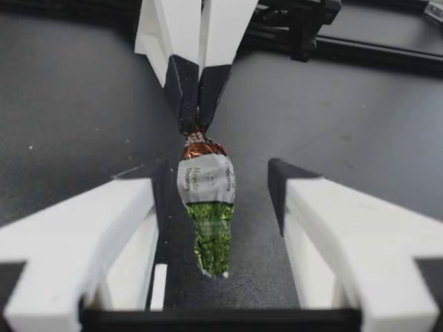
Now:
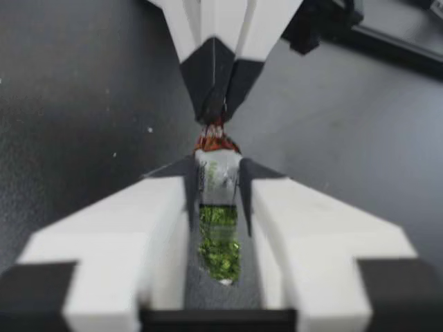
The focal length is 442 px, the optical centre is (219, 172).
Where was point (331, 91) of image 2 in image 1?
[336, 106]
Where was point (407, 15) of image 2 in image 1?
[402, 24]
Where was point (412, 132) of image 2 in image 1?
[423, 132]
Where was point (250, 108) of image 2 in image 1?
[260, 133]
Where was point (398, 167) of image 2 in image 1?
[413, 167]
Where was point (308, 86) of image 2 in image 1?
[313, 104]
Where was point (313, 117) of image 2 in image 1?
[321, 132]
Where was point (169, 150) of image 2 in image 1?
hidden
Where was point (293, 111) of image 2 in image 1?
[301, 129]
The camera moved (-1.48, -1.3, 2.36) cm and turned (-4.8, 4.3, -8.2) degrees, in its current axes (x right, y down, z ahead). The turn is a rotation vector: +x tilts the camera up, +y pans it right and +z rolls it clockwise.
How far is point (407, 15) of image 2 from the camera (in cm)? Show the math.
Match in image 1: (402, 24)
Lens distortion: small
With the camera's turn undone = (402, 24) rotated by (4.8, -4.3, 8.2) degrees = (391, 12)
Parallax in x = 391 - 407 = -16 px
Pixels from centre = 391 - 219 = 172 px
Depth = (focal length · move right - pixels from centre · move ahead) / parallax = (442 · (-1.48) - 172 · 2.36) / (-16) = (-654.16 - 405.92) / (-16) = -1060.08 / (-16) = 66.3 cm
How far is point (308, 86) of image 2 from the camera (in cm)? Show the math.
Match in image 1: (313, 104)
Lens distortion: small
With the camera's turn undone = (313, 104) rotated by (4.8, -4.3, 8.2) degrees = (291, 79)
Parallax in x = 291 - 308 = -17 px
Pixels from centre = 291 - 219 = 72 px
Depth = (focal length · move right - pixels from centre · move ahead) / parallax = (442 · (-1.48) - 72 · 2.36) / (-17) = (-654.16 - 169.92) / (-17) = -824.08 / (-17) = 48.5 cm
